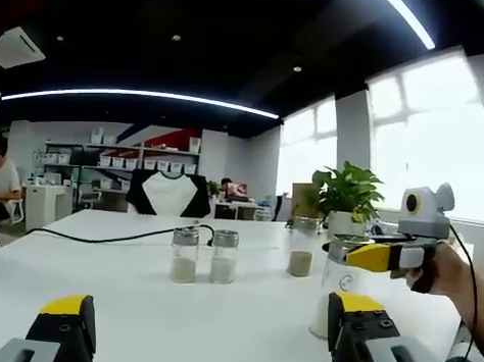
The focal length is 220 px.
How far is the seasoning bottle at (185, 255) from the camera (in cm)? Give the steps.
Actual span ≈ 4.0 cm
Edges: (172, 254), (197, 256)
Apparent span = sqrt((197 - 172)^2 + (256 - 254)^2) = 25 px
Distance from the camera = focal length * actual span / apparent span = 220 * 4.0 / 25 = 35.2 cm
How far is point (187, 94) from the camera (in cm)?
363.7
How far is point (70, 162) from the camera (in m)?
3.222
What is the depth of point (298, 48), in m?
1.933
